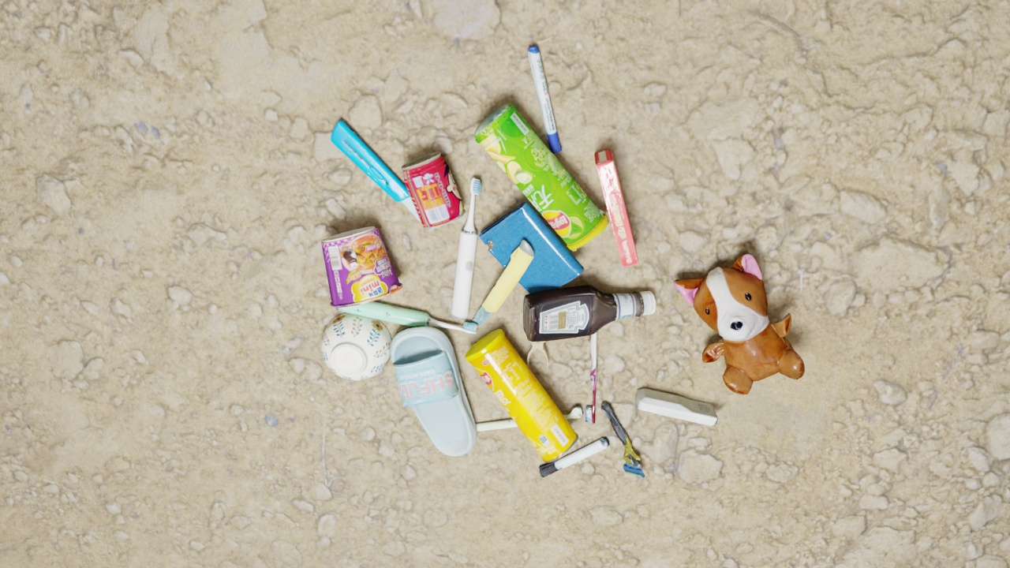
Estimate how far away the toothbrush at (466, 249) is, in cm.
107.8
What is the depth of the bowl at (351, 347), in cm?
113.7
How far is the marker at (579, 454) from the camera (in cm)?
120.5
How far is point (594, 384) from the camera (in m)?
1.137
